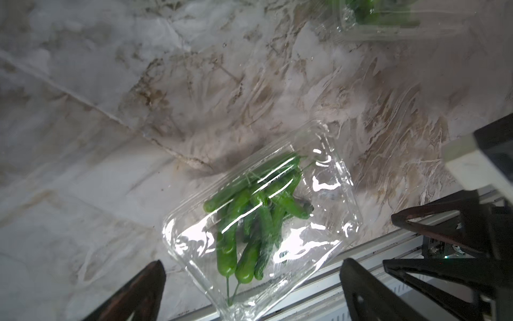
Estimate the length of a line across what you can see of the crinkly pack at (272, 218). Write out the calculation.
Actual size ≈ 24.6 cm
Opposite edges: (196, 281), (343, 161)
Size in pixels = √((343 - 196)² + (281 - 161)²) = 190 px
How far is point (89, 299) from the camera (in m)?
0.191
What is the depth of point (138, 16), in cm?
15.9
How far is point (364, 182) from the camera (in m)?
0.276
